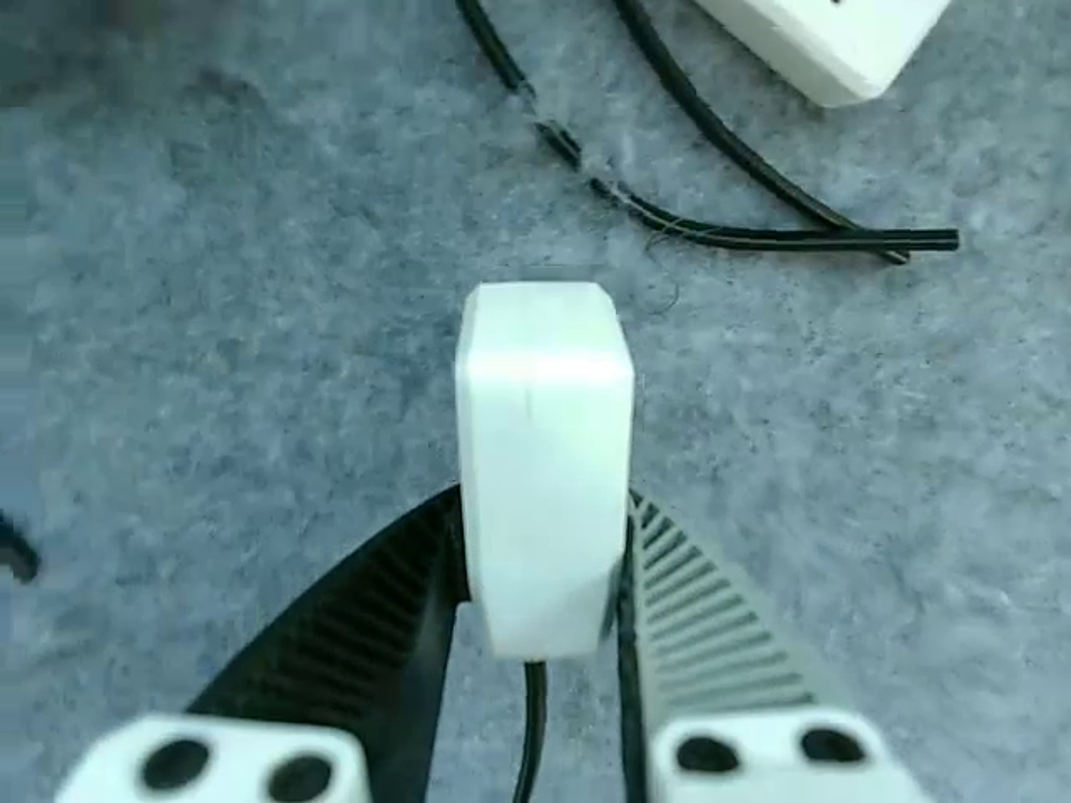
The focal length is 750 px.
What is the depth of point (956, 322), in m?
0.157
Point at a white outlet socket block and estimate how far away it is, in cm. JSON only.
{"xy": [544, 454], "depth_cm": 10.1}
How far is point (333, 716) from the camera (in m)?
0.082
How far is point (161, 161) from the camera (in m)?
0.148
